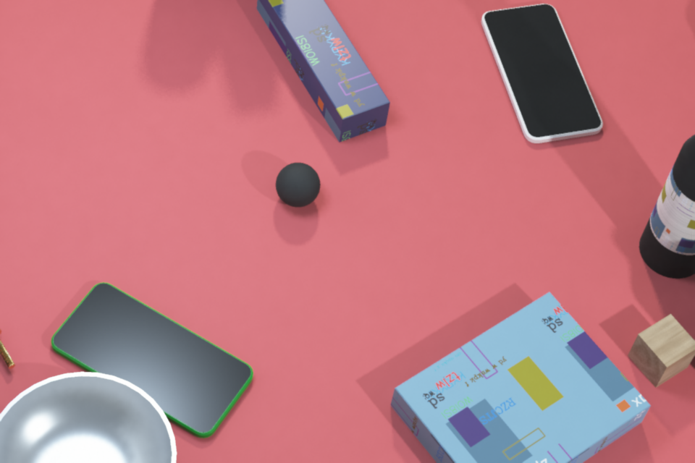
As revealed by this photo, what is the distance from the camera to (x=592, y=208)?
1.45 m

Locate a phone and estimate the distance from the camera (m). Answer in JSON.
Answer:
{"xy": [153, 358], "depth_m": 1.316}

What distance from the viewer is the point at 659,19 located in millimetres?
1584

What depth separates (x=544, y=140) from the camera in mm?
1482

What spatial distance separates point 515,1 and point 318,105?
0.802 feet

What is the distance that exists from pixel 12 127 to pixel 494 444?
52.3 centimetres

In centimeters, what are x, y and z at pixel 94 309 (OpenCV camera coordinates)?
(-21.2, 6.6, 133.6)

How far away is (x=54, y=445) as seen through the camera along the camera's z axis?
1270 mm

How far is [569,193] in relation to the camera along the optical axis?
1.46 m

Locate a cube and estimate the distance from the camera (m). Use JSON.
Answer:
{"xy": [662, 350], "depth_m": 1.332}

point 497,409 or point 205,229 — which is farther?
point 205,229

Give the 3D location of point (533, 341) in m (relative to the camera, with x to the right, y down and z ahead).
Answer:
(0.156, 0.092, 1.331)

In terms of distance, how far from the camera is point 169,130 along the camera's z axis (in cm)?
145.4

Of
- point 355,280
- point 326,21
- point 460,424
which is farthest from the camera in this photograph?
point 326,21

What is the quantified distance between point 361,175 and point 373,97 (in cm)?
7.2

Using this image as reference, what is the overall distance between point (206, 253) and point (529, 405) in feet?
1.02

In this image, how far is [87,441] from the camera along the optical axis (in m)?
1.27

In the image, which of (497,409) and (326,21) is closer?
(497,409)

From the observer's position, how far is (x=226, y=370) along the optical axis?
1.32 meters
